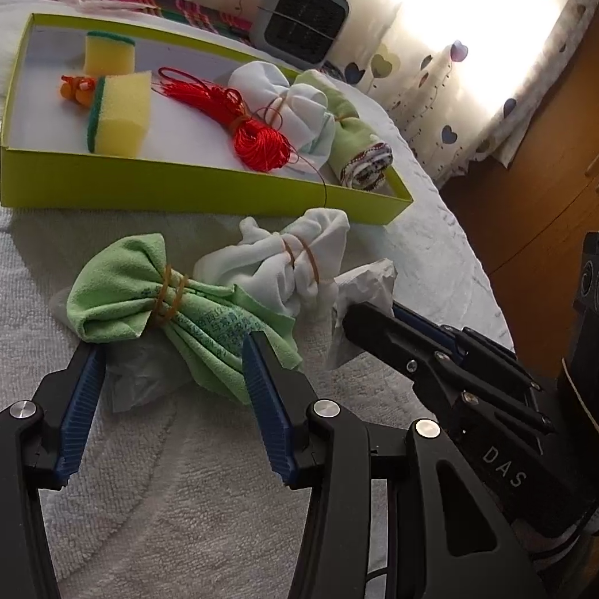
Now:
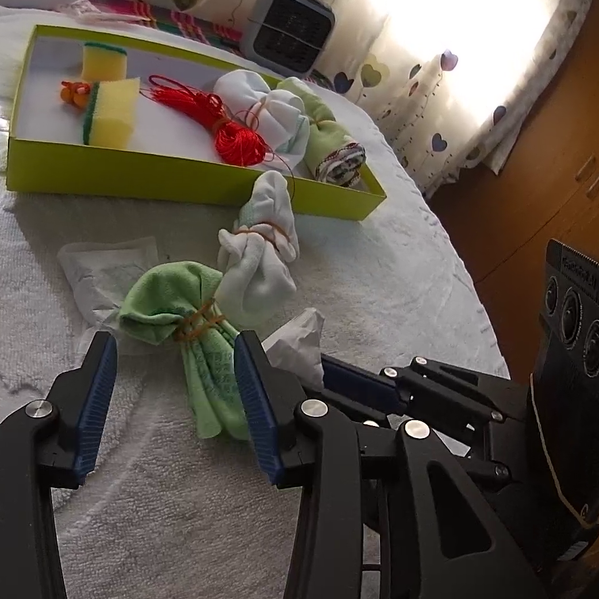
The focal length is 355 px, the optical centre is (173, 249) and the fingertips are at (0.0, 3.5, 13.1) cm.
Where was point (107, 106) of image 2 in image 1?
[115, 104]
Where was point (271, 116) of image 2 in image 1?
[294, 114]
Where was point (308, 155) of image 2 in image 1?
[333, 156]
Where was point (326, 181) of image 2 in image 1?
[351, 185]
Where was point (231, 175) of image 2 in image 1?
[259, 185]
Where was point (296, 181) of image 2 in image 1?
[327, 189]
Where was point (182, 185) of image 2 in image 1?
[203, 197]
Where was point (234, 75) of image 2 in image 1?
[251, 67]
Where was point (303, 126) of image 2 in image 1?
[328, 125]
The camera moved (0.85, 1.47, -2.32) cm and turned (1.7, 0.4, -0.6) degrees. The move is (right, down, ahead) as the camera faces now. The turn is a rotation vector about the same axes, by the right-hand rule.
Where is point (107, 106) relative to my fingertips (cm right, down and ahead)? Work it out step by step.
Match in image 1: (115, 104)
Lens distortion: small
Corrected for the turn = (115, 104) rotated by (-1.7, -0.4, 0.6) degrees = (115, 115)
Parallax in y = 115 - 106 = 9 px, too small to triangulate
Estimated depth ≈ 18.4 cm
Right of the camera ≈ -3.7 cm
Down from the camera ≈ -8.0 cm
From the fingertips = (right, down, depth) - fingertips = (-3.7, -8.0, 18.4) - (0.0, 3.5, 13.1) = (-3.7, -11.5, 5.3) cm
If I closed now, would that point be between the fingertips? no
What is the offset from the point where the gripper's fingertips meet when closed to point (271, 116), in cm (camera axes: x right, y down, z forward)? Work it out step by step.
Match in image 1: (294, 114)
Lens distortion: too large to triangulate
Estimated depth ≈ 25.4 cm
Right of the camera ≈ 7.6 cm
Down from the camera ≈ -10.3 cm
From the fingertips = (right, down, depth) - fingertips = (7.6, -10.3, 25.4) - (0.0, 3.5, 13.1) = (7.6, -13.8, 12.3) cm
If I closed now, would that point be between the fingertips? no
